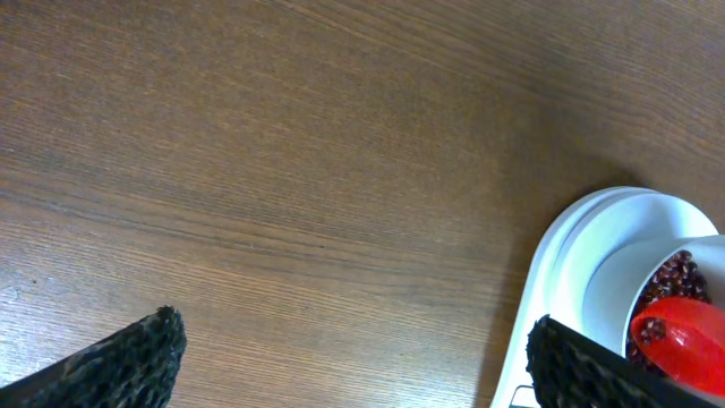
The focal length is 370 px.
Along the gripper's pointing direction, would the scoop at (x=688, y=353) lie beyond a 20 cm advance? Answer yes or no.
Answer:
no
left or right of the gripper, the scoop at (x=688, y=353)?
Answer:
right
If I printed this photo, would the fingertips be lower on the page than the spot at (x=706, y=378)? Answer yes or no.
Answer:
no
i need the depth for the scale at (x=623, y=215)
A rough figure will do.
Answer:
25 cm
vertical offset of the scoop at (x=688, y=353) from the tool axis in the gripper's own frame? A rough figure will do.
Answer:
down by 11 cm
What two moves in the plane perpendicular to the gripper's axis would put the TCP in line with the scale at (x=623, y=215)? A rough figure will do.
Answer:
right by 18 cm and down by 5 cm
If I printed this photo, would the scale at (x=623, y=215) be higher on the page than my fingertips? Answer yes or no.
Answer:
yes
